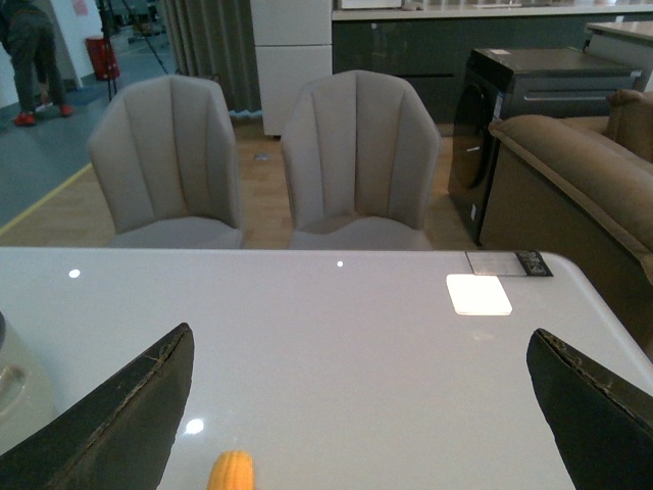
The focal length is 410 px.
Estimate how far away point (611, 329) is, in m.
0.61
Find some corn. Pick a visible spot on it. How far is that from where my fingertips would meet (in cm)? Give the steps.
Where the fingertips would meet: at (358, 341), depth: about 10.0 cm
Corn: at (232, 473), depth: about 36.9 cm
Forward = object depth - fingertip depth = 36.9 - 10.0 = 26.9 cm
Right of the fingertips: about -9.4 cm
Down from the fingertips: about 18.2 cm
Total distance = sqrt(forward^2 + right^2 + down^2) = sqrt(26.9^2 + (-9.4)^2 + 18.2^2) = 33.8 cm
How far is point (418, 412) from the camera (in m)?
0.49
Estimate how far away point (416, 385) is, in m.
0.52
